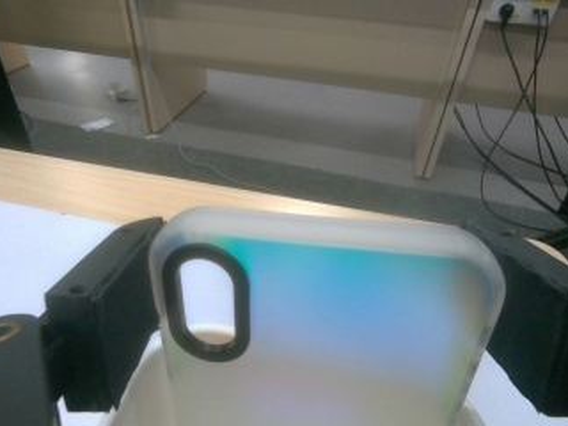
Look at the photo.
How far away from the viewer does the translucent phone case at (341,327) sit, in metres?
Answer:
Depth: 0.081 metres.
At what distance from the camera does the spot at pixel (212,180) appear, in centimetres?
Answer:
Estimated at 147.6 centimetres.
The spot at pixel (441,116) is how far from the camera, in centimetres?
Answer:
Roughly 143.5 centimetres from the viewpoint.
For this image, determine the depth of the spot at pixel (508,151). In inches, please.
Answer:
About 66.4 inches from the camera.
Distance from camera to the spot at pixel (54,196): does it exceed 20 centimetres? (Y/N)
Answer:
Y
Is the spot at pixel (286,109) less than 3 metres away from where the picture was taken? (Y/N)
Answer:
Y
